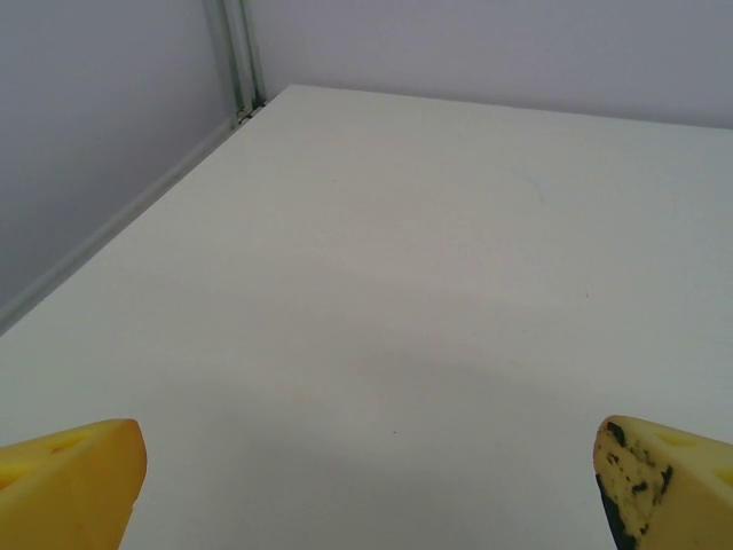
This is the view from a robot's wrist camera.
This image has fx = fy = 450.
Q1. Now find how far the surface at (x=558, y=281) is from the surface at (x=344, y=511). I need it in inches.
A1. 7 in.

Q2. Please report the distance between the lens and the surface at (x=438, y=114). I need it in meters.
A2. 0.41 m.

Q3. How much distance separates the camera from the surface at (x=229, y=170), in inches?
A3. 14 in.

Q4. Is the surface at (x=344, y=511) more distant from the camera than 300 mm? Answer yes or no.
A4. No.

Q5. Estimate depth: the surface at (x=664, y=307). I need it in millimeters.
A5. 233 mm.

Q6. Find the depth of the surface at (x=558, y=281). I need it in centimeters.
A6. 25 cm.

